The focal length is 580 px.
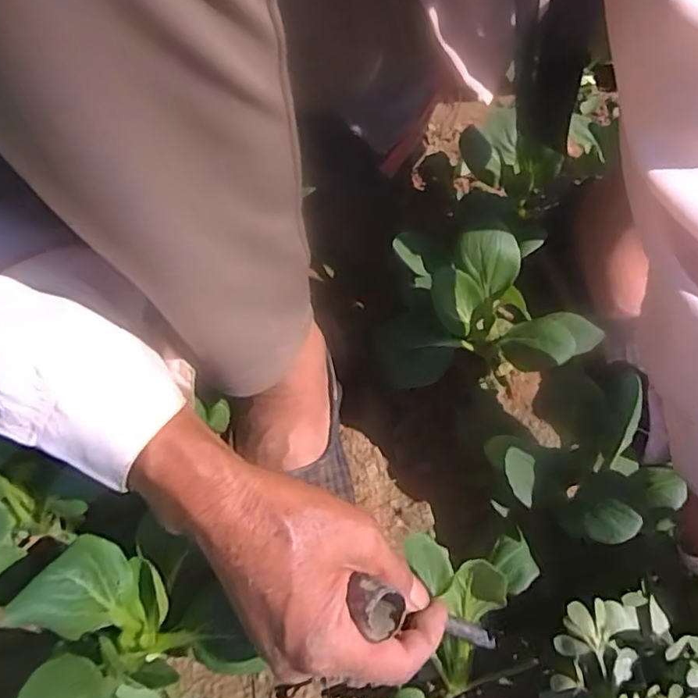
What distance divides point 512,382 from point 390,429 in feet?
0.36

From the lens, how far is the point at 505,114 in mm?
550

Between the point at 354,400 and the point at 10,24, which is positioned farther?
the point at 354,400

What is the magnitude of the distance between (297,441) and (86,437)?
140 millimetres

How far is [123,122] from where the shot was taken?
0.576 feet

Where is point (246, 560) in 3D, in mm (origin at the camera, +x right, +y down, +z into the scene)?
(-41, 91, 267)

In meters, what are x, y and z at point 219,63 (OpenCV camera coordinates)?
(-0.035, -0.080, 0.171)

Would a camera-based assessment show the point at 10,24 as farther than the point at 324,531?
No

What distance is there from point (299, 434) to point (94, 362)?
0.464ft

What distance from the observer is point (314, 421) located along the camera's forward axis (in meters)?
0.40

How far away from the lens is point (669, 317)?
25.6 centimetres

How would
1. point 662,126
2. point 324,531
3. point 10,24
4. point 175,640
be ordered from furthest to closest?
1. point 175,640
2. point 324,531
3. point 662,126
4. point 10,24

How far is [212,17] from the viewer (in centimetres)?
16.0

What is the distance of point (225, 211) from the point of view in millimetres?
233

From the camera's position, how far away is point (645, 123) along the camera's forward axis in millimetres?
209

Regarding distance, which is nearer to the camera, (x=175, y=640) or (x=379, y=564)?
(x=379, y=564)

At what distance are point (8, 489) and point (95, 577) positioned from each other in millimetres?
109

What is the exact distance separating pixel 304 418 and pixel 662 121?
0.898ft

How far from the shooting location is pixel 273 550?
0.26 meters

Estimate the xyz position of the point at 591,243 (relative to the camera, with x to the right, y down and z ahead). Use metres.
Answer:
(0.205, -0.088, 0.461)

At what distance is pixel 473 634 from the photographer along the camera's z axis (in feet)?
1.04

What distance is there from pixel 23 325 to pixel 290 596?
161 mm

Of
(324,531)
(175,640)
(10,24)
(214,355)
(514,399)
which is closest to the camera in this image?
(10,24)
